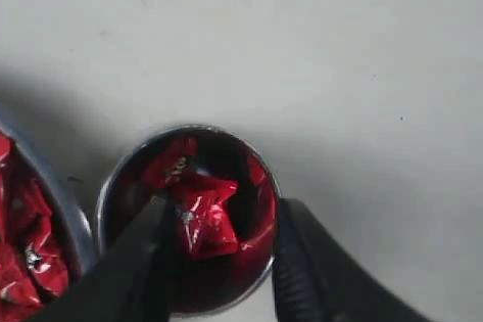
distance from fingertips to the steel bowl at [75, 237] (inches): 4.4
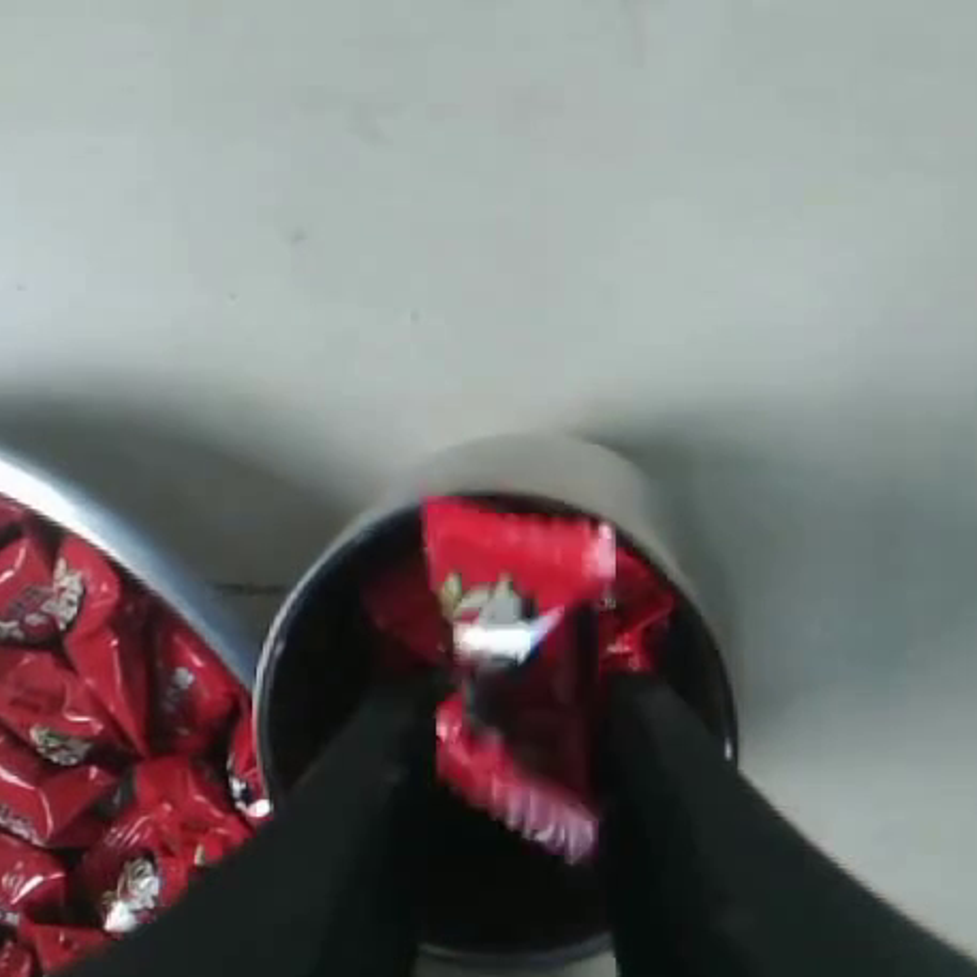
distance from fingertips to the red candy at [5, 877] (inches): 6.2
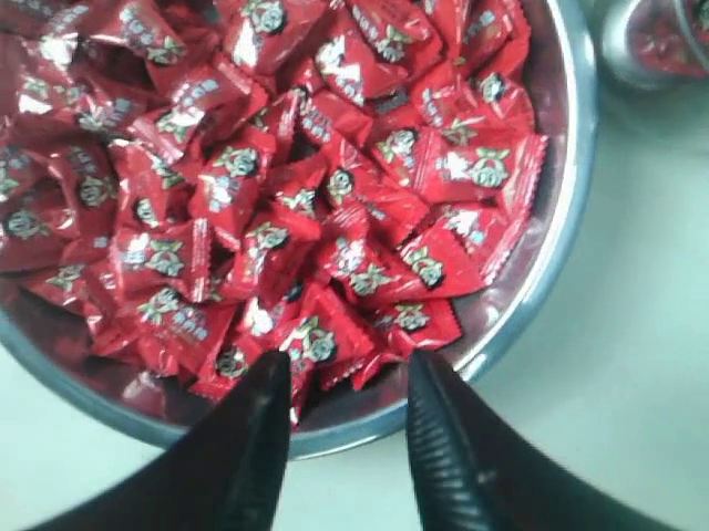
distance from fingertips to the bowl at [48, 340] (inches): 5.6
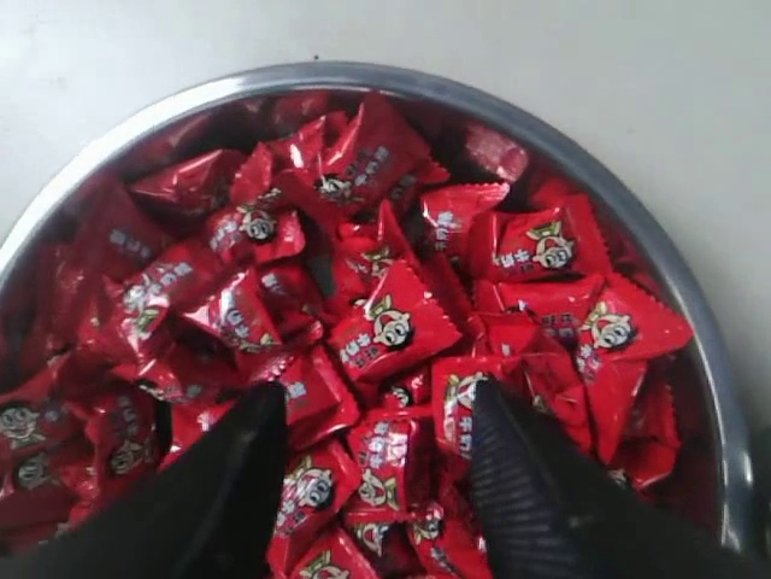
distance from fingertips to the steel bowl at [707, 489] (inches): 3.9
